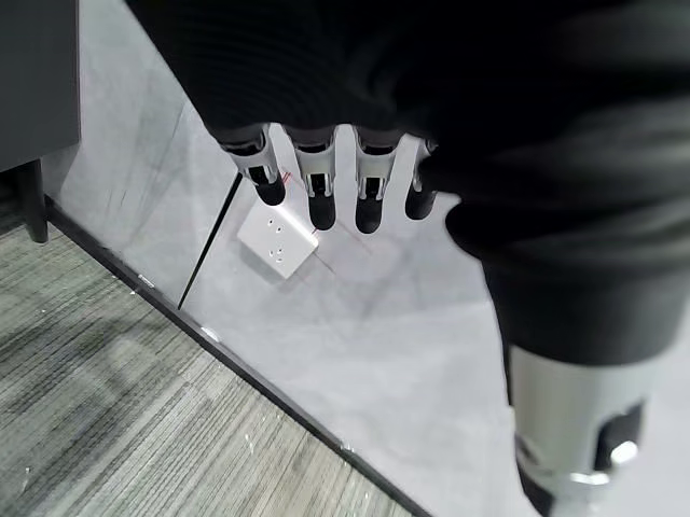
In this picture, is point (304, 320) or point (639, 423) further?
point (304, 320)

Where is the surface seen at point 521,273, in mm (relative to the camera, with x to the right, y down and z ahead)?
(32, -1, 64)

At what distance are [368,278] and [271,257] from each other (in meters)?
0.129

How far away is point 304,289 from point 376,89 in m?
0.379

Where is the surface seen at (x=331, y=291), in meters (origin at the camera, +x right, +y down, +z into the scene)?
(-0.025, 0.017, 0.411)

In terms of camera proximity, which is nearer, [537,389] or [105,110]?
[537,389]

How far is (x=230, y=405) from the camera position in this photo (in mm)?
604

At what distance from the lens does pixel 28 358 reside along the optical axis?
483mm

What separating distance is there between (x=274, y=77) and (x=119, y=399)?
2.011 ft

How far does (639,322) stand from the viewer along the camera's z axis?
6.1 centimetres

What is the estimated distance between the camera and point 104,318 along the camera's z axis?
1.822 ft

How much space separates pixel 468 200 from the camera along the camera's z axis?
65 mm

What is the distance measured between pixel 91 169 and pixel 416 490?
0.724m

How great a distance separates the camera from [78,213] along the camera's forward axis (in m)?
0.539

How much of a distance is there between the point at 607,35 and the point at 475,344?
1.155 ft

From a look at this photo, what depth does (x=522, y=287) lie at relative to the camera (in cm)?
6.6

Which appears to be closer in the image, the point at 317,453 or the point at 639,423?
the point at 639,423

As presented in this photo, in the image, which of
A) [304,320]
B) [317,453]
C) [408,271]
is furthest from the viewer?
[317,453]

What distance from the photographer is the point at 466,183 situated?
0.061m

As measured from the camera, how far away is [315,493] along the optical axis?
62.4 centimetres

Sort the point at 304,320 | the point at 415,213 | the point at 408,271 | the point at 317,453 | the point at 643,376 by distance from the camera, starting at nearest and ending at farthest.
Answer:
1. the point at 643,376
2. the point at 415,213
3. the point at 408,271
4. the point at 304,320
5. the point at 317,453

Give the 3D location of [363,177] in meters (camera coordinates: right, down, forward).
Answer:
(0.005, -0.042, 0.142)

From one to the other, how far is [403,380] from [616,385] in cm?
39.7
